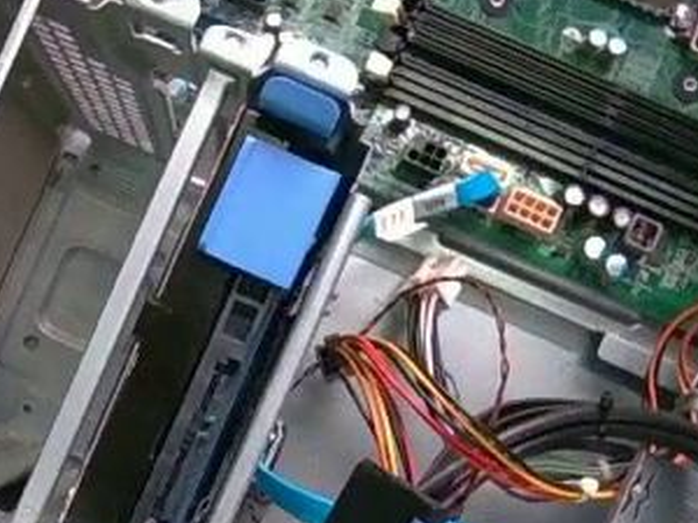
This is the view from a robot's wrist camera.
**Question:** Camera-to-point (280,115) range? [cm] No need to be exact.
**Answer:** 19

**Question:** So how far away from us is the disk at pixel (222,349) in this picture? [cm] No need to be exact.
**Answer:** 19

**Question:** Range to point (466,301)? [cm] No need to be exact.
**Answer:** 35

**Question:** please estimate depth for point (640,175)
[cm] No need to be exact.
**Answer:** 35

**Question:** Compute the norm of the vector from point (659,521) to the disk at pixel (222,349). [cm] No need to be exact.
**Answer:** 18

